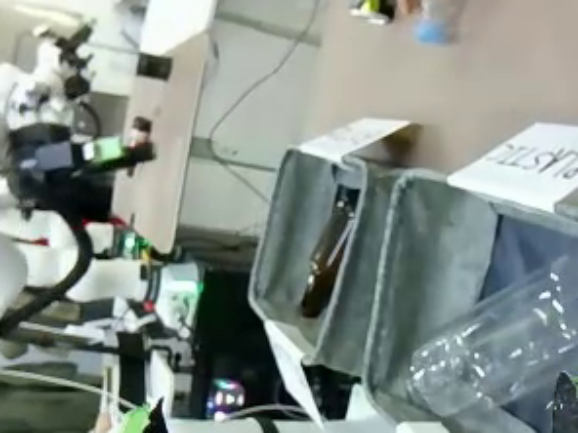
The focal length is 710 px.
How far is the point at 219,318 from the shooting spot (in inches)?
83.15

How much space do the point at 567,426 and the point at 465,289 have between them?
1.733ft

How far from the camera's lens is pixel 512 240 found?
601mm

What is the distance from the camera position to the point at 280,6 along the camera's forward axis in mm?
3330

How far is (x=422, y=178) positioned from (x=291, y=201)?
37.5cm

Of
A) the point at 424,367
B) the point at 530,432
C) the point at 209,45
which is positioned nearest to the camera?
the point at 530,432

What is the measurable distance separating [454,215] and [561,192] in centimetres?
20.4

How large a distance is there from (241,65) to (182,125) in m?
1.392

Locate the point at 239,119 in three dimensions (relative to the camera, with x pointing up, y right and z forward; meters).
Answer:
(0.446, -0.231, 3.265)

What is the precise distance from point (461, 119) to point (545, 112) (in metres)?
0.126

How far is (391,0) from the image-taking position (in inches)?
34.33

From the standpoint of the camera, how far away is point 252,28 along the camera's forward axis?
325.3cm

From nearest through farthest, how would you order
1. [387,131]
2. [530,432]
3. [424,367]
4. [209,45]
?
[530,432], [424,367], [387,131], [209,45]

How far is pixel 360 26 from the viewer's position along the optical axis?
96.8 cm

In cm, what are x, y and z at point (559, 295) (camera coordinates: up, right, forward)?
(-6.2, 21.4, 53.5)

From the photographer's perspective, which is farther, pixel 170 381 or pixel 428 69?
pixel 170 381

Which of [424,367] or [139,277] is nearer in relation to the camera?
[424,367]

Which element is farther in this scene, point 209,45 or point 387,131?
point 209,45

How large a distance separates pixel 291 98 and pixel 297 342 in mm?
2628

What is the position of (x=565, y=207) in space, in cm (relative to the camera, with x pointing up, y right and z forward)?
(0.6, 17.3, 42.4)

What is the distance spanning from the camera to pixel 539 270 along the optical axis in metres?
0.561

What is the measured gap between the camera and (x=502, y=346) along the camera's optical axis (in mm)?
592

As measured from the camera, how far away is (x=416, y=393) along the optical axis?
631 millimetres
